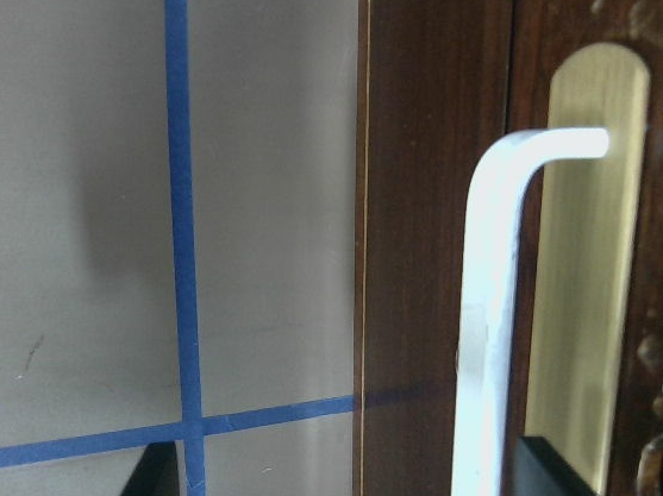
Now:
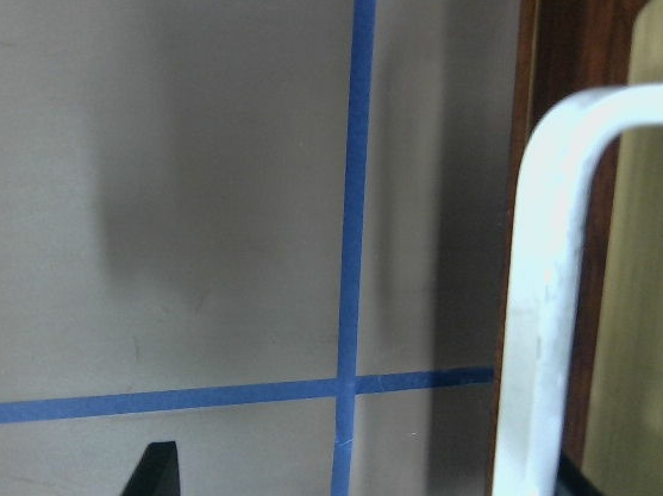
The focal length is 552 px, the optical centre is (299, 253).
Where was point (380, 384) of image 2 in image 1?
[228, 424]
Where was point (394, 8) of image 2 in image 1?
[206, 66]
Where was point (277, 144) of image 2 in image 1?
[98, 198]
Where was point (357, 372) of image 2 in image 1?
[203, 414]
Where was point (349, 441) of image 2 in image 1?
[201, 483]
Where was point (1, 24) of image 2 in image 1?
out of view
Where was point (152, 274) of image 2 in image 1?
out of view
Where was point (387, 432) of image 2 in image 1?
[240, 470]
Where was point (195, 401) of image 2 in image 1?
[33, 455]
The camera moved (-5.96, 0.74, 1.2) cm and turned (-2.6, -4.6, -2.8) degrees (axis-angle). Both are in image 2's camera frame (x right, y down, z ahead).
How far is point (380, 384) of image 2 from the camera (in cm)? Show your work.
Same point in image 1: (228, 424)
Lens distortion: small
Without the rotation = (228, 424) rotated by (2.6, 4.6, 2.8) degrees = (266, 393)
Disparity in x = 266 − 380 = -114 px
Pixels from centre = 266 − 299 = -33 px
Depth = (focal length × move right − pixels from centre × move ahead) / disparity = (552 × (-5.96) − (-33) × 1.2) / (-114) = (-3289.92 − (-39.6)) / (-114) = -3250.32 / (-114) = 28.5 cm
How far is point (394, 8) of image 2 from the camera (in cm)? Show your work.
Same point in image 1: (206, 66)
Lens distortion: small
Without the rotation = (206, 66) rotated by (2.6, 4.6, 2.8) degrees = (260, 36)
Disparity in x = 260 − 394 = -134 px
Pixels from centre = 260 − 299 = -39 px
Depth = (focal length × move right − pixels from centre × move ahead) / disparity = (552 × (-5.96) − (-39) × 1.2) / (-134) = (-3289.92 − (-46.8)) / (-134) = -3243.12 / (-134) = 24.2 cm
